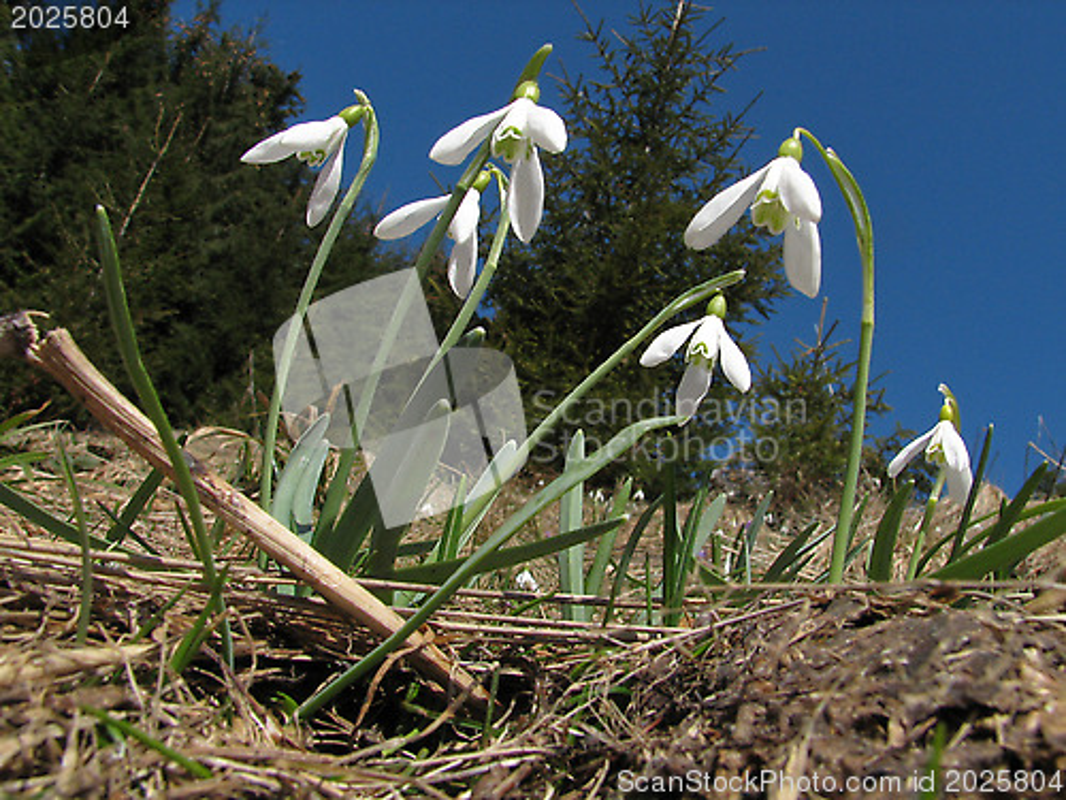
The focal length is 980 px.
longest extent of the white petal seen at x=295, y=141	1 in
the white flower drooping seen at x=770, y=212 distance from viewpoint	7 in
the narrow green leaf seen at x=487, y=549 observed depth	6 in
